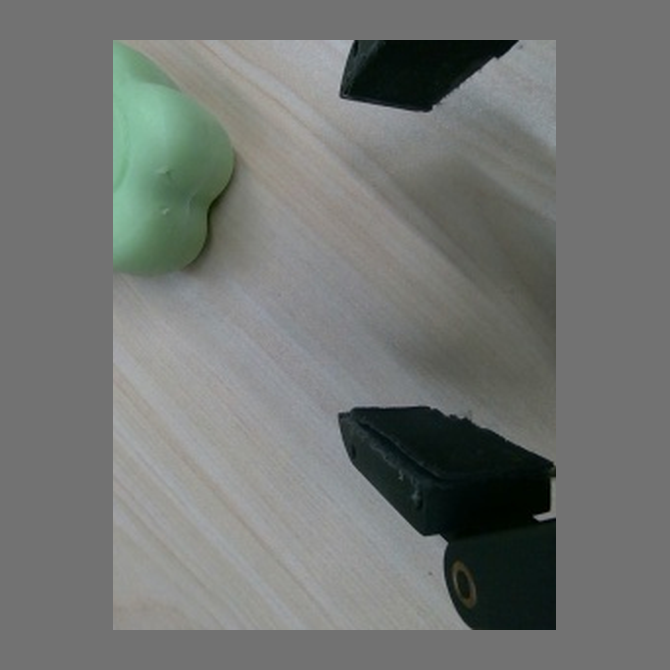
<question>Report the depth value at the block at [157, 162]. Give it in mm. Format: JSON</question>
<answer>{"estimate_mm": 104}</answer>
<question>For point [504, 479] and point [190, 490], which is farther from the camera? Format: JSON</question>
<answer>{"estimate": "point [190, 490]"}</answer>
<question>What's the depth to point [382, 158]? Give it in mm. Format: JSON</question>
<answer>{"estimate_mm": 121}</answer>
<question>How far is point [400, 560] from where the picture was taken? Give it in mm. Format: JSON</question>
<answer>{"estimate_mm": 132}</answer>
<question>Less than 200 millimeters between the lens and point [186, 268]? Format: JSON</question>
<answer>{"estimate": true}</answer>
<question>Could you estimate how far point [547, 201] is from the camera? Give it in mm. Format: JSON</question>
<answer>{"estimate_mm": 112}</answer>
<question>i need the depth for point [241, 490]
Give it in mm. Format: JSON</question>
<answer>{"estimate_mm": 143}</answer>
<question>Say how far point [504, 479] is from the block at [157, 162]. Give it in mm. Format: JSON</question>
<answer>{"estimate_mm": 104}</answer>
